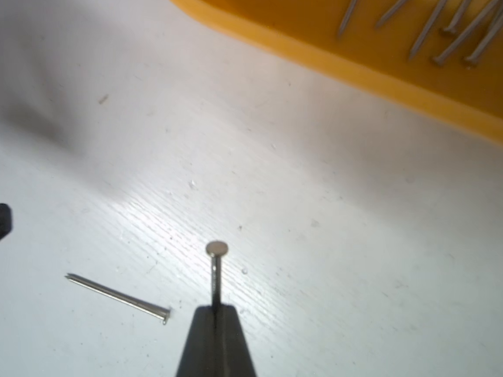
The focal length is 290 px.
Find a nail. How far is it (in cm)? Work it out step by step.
Pixel: (162, 312)
Endpoints: (71, 273), (168, 317)
Apparent size = √((168 - 71)² + (317 - 273)²) = 107 px
Actual size ≈ 7.0 cm
Distance from the camera = focal length · actual size / apparent size = 290 · 7.0 / 107 = 19.0 cm
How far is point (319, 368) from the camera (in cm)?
16.9
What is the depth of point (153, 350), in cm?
19.0
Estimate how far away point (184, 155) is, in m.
0.166
